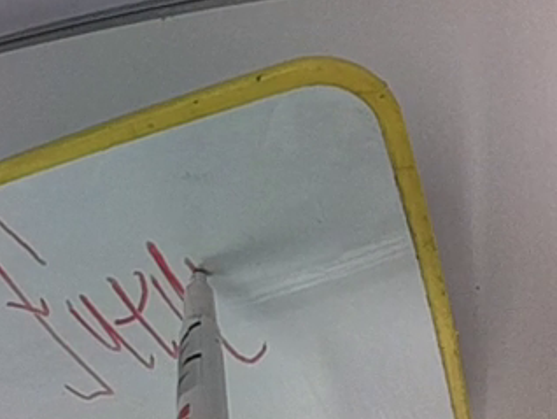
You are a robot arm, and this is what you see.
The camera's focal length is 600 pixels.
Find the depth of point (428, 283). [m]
0.170
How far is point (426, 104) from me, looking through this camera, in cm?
38.0
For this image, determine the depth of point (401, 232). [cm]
15.8
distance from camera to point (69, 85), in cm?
52.7
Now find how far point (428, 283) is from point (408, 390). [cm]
5.1
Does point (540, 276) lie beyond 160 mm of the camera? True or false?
true
